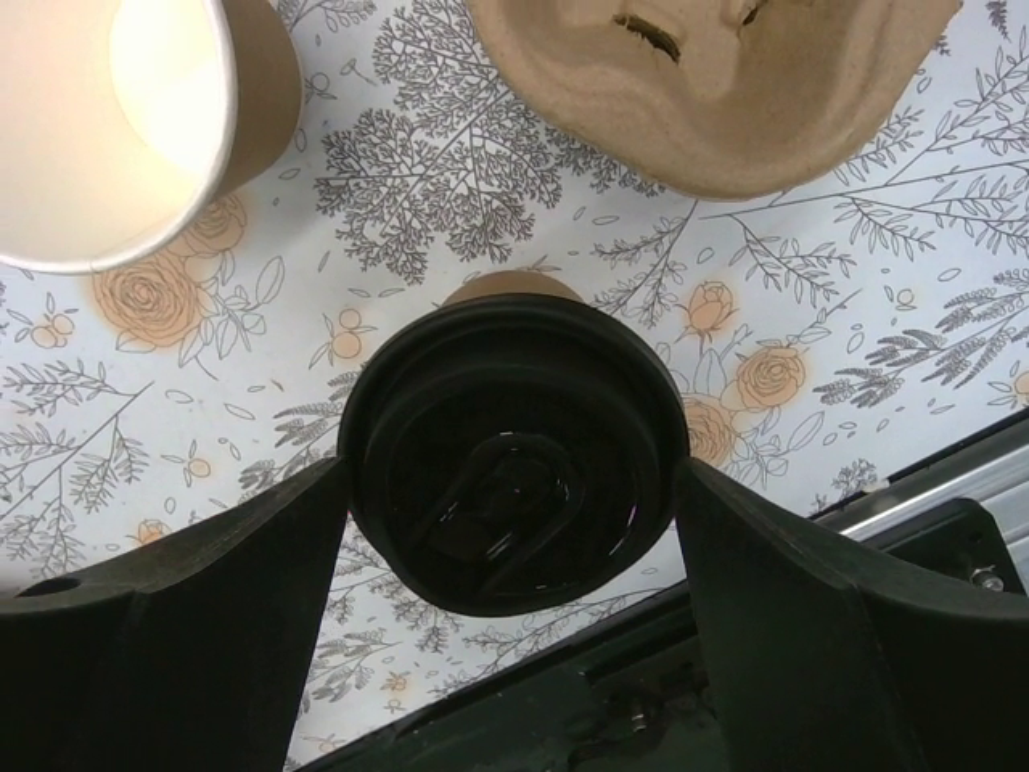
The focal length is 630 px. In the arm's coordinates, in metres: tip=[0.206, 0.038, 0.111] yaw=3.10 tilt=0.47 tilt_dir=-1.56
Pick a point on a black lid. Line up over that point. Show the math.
Black lid: pixel (512, 433)
Where the gripper would land: (509, 473)
Gap right in the image ≈ 0.001 m
Gap up in the image ≈ 0.011 m
Image right, in the arm's axes = (cos(yaw), sin(yaw)) = (cos(3.10), sin(3.10)) = (-0.999, 0.042)
Image up, in the arm's axes = (-sin(yaw), cos(yaw)) = (-0.042, -0.999)
Move = gap right × image right + gap up × image up = 0.001 × (-0.999, 0.042) + 0.011 × (-0.042, -0.999) = (-0.001, -0.011) m
New position = tip + move = (0.206, 0.038) + (-0.001, -0.011) = (0.205, 0.027) m
Length of the move = √((-0.001)² + (-0.011)²) = 0.011 m
Lined up already (within 0.02 m)? 0.011 < 0.02, so yes
